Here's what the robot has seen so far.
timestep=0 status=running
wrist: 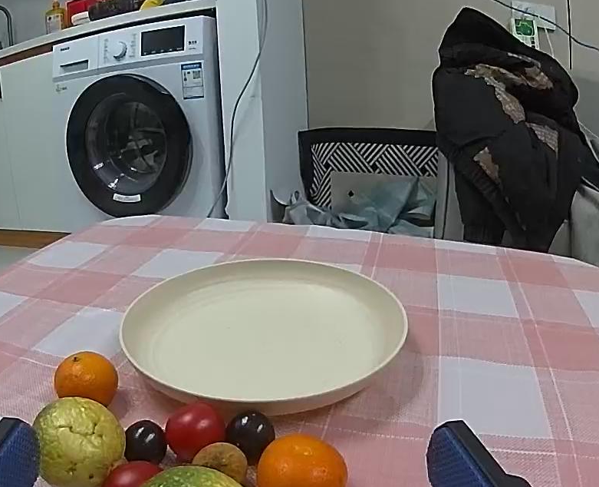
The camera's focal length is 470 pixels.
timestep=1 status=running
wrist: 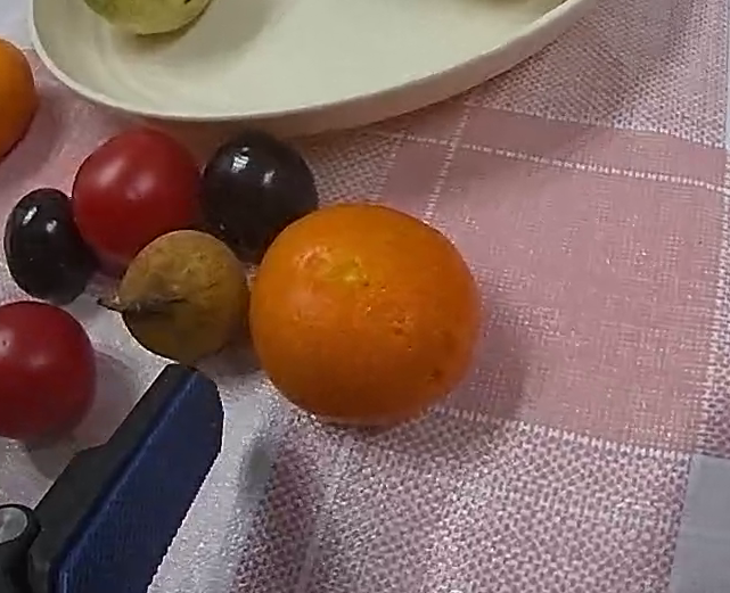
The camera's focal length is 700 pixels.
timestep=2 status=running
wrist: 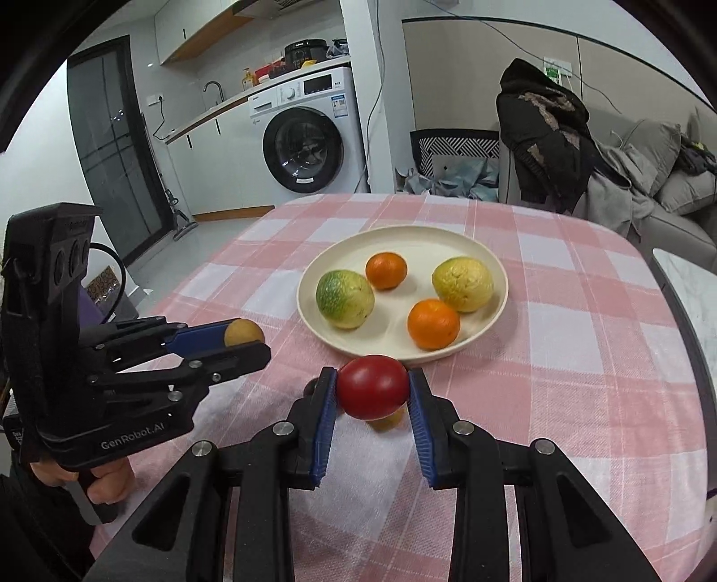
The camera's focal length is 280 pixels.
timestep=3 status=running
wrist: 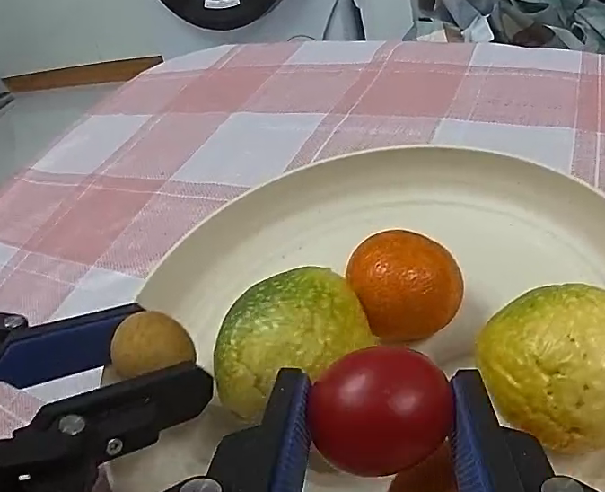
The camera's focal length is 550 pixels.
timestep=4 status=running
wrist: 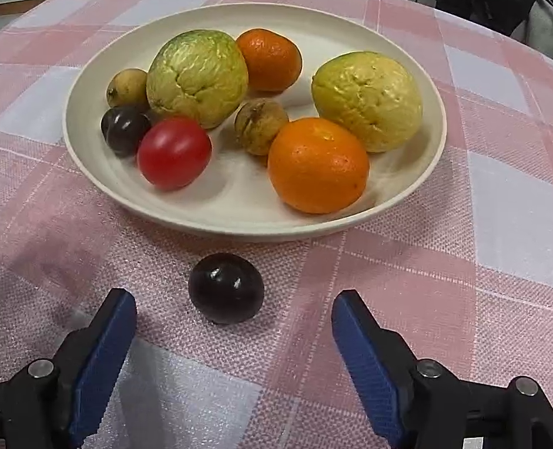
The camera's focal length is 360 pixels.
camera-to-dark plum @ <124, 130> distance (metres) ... 0.15
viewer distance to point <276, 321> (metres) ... 0.13
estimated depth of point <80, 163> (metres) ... 0.13
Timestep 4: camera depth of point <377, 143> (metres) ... 0.15
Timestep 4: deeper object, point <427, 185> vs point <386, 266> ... point <427, 185>
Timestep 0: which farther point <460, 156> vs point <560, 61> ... point <560, 61>
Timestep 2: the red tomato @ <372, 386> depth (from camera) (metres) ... 0.10
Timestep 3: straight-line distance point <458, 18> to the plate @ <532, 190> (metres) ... 1.08
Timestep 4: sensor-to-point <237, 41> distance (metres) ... 0.17
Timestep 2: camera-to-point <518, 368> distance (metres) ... 0.19
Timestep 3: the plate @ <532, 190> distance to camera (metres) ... 0.20
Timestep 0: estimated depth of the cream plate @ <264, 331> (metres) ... 0.34
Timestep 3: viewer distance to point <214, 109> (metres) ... 0.37
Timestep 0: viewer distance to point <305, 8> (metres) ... 1.68
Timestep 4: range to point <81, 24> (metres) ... 0.26
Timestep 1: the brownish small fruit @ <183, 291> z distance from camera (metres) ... 0.13
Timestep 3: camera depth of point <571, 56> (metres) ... 0.32
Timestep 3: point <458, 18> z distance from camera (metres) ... 1.13
